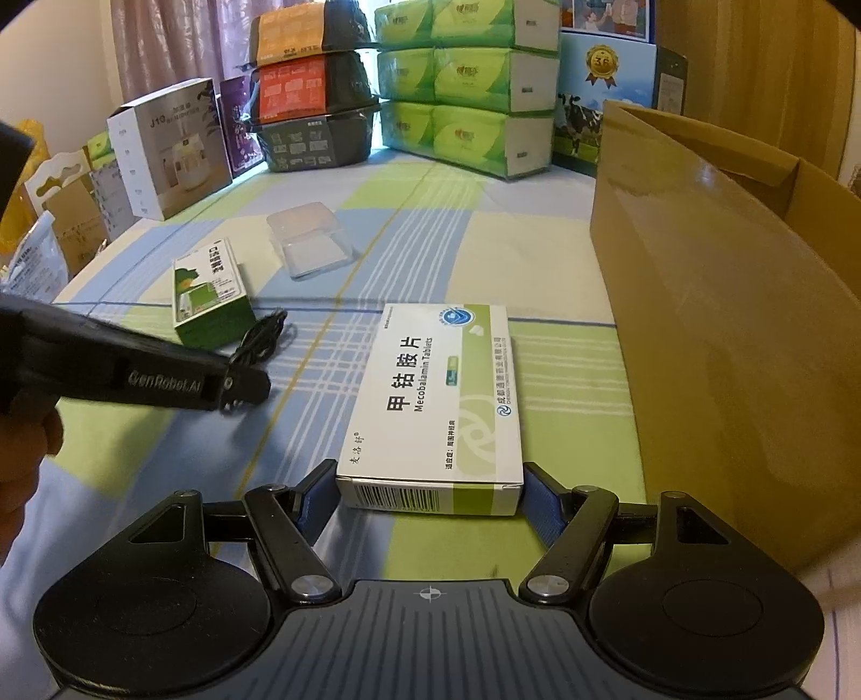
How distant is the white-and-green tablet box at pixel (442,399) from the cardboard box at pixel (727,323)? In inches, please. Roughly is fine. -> It's about 4 inches.
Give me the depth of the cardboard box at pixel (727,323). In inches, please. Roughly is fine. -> It's roughly 4 inches from the lens.
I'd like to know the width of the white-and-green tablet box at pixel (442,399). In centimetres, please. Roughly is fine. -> That'd be about 6 centimetres.
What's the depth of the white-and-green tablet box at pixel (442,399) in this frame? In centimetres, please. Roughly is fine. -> 15 centimetres or so.
